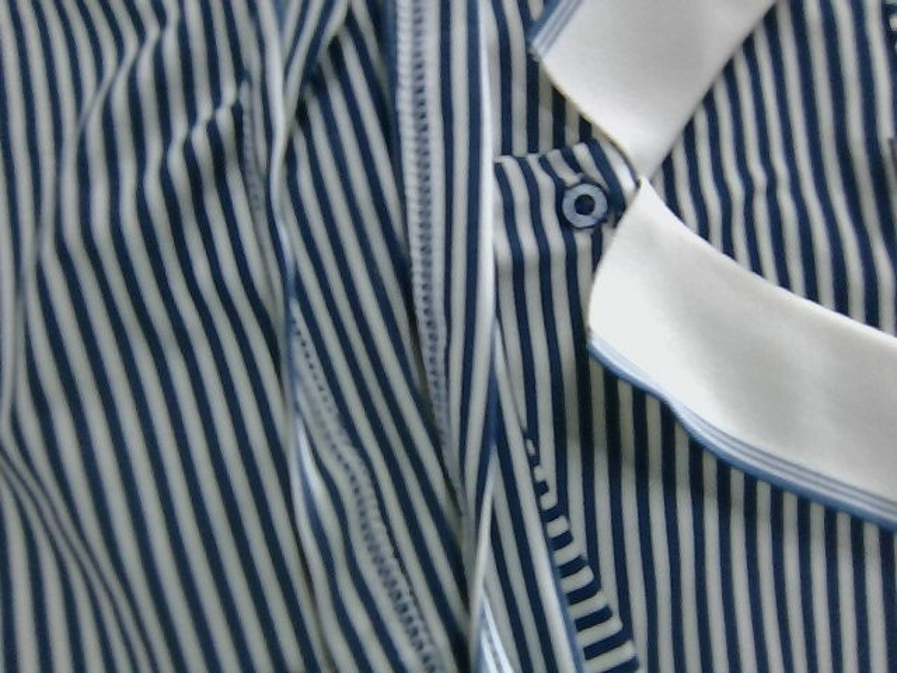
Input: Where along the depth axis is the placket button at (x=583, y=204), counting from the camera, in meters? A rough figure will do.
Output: 0.15
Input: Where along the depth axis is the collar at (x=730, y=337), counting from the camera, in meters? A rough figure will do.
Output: 0.14
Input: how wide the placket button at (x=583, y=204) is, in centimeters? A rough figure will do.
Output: 1
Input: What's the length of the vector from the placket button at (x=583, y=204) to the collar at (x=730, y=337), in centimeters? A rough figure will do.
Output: 4
